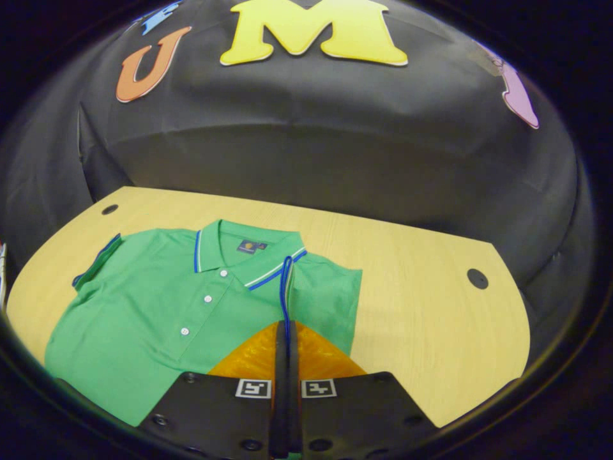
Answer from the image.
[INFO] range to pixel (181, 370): 12 cm
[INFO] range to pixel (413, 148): 31 cm
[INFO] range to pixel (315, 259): 30 cm
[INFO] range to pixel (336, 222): 40 cm
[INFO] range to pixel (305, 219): 40 cm
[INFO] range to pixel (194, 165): 41 cm
